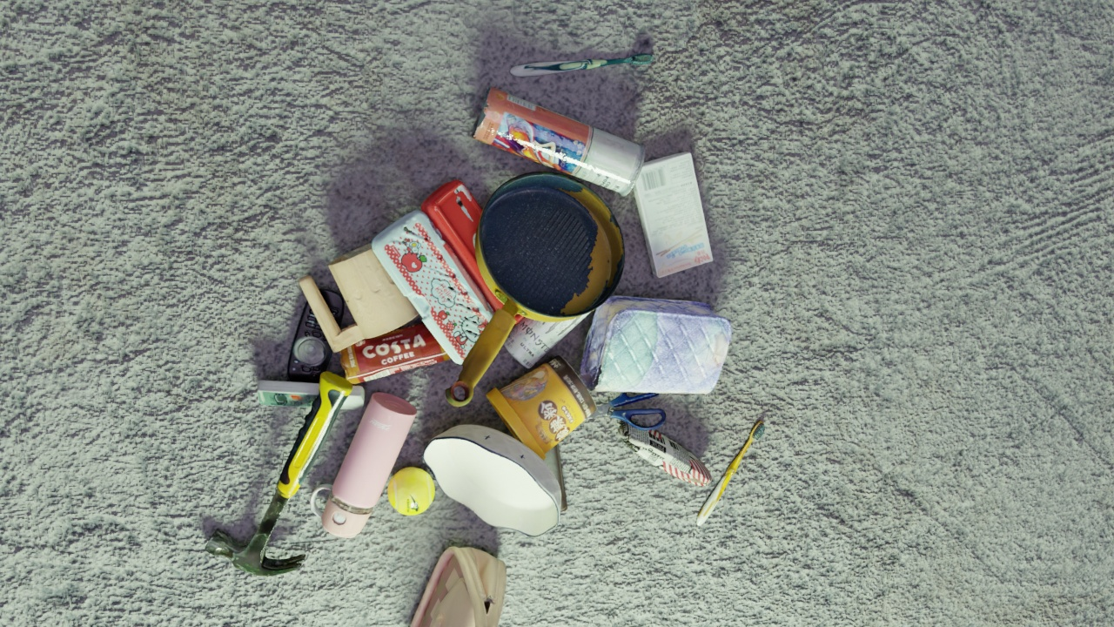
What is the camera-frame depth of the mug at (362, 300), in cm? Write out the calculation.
Edges: (316, 319), (392, 279)
Real size parallel to the image plane ≈ 10.9 cm
Apparent size = √((392 − 316)² + (319 − 279)²) = 86 px
Focal length ≈ 800 px
Distance from the camera = focal length × real size / apparent size = 800 × 10.9 / 86 = 101.4 cm
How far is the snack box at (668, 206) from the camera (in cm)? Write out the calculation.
Edges: (658, 159), (686, 269)
Real size parallel to the image plane ≈ 15.7 cm
Apparent size = √((686 − 658)² + (269 − 159)²) = 114 px
Distance from the camera = focal length × real size / apparent size = 800 × 15.7 / 114 = 110.2 cm
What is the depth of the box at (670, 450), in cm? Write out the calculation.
Edges: (619, 425), (710, 481)
Real size parallel to the image plane ≈ 15.7 cm
Apparent size = √((710 − 619)² + (481 − 425)²) = 107 px
Distance from the camera = focal length × real size / apparent size = 800 × 15.7 / 107 = 117.4 cm
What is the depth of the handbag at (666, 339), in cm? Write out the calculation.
Edges: (585, 342), (728, 351)
Real size parallel to the image plane ≈ 19.8 cm
Apparent size = √((728 − 585)² + (351 − 342)²) = 143 px
Distance from the camera = focal length × real size / apparent size = 800 × 19.8 / 143 = 110.8 cm
